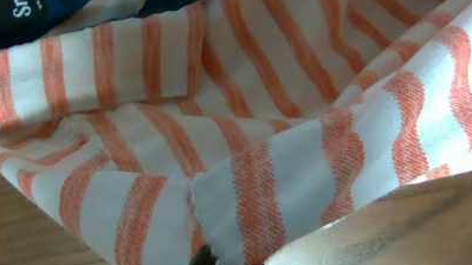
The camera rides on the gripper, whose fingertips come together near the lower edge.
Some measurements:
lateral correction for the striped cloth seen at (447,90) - 3.6 in to the right
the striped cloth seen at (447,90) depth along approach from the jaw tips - 2.9 in
